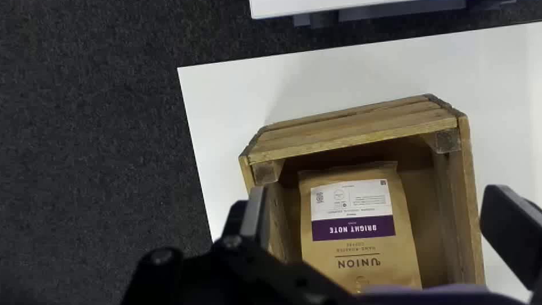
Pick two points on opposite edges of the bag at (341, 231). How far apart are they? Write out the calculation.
True size ~ 12.6 cm
Edge pixels: (301, 237), (410, 223)
Apparent size = sqrt((410 - 301)**2 + (237 - 223)**2) = 110 px
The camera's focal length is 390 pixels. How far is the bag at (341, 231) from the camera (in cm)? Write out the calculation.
Distance = focal length * true size / apparent size = 390 * 12.6 / 110 = 44.7 cm
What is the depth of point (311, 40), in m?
1.21
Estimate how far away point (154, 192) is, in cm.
141.5
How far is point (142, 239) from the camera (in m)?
1.48
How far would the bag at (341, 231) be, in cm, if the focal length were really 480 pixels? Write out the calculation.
Distance = focal length * true size / apparent size = 480 * 12.6 / 110 = 55.0 cm
